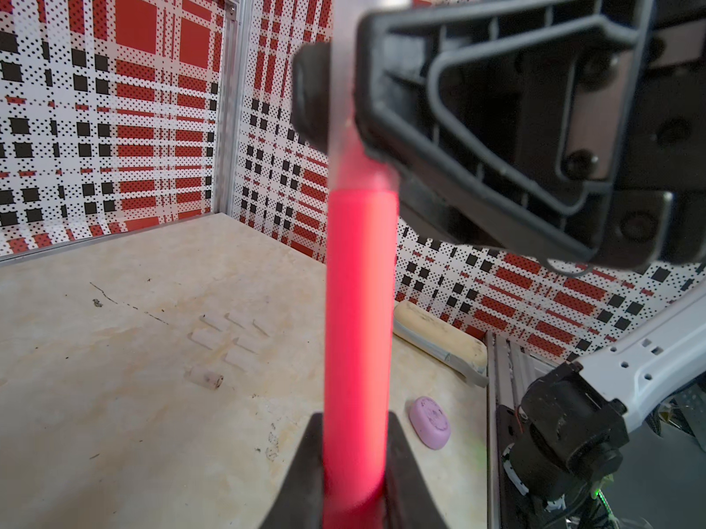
How much larger is the depth of the spot at pixel column 578, row 346 than that of the spot at pixel column 607, row 423?
Around 0.324 m deeper.
How far do you reckon the spot at pixel column 607, row 423 is from the spot at pixel column 154, row 400?
They're about 0.456 m apart.
Depth reading at the spot at pixel column 34, row 141?
Maybe 0.447 m.
depth of the spot at pixel column 154, row 400
The camera is 0.325 m from the spot at pixel column 154, row 400.
Which one's nearer, the spot at pixel column 87, row 389 or the spot at pixel column 535, row 351?
Closer: the spot at pixel column 87, row 389
Estimate depth: the spot at pixel column 573, row 390.
I'd say 0.312 m.
